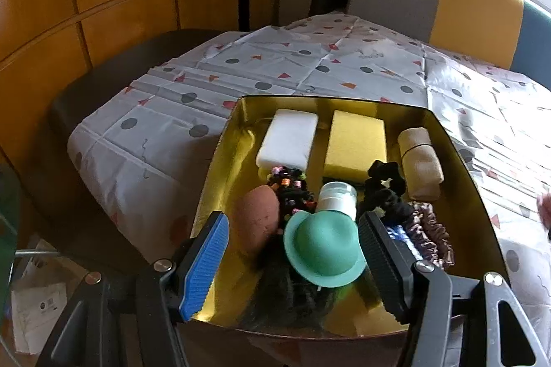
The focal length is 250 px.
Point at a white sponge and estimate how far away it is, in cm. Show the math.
Location: (287, 140)
Edge pixels: (264, 136), (312, 146)
Span in the image = √((312 − 264)² + (146 − 136)²) = 49 px
Actual span ≈ 5.9 cm
Distance = focal length × actual span ÷ span in the image = 250 × 5.9 ÷ 49 = 30.1 cm
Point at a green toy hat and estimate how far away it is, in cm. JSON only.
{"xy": [323, 249], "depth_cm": 17.9}
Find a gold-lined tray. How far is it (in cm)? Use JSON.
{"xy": [458, 198], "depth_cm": 24.9}
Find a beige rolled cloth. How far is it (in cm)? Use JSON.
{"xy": [419, 162], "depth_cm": 27.9}
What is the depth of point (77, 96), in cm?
43.6
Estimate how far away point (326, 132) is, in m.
0.36
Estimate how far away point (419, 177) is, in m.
0.27
